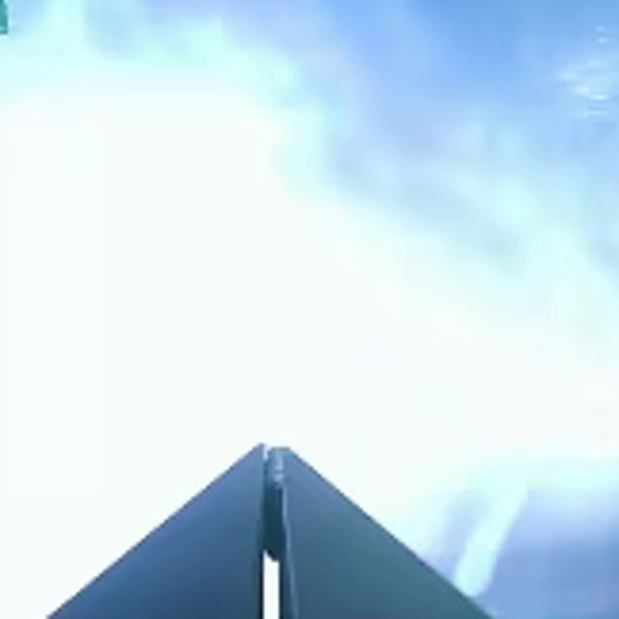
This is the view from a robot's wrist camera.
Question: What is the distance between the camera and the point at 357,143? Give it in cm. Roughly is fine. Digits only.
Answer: 51

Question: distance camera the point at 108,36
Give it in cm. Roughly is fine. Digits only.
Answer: 44

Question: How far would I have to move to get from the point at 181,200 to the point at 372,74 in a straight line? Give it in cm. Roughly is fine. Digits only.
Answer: 14

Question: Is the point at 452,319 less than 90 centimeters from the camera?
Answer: yes

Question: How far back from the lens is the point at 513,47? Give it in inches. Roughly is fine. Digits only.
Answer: 22

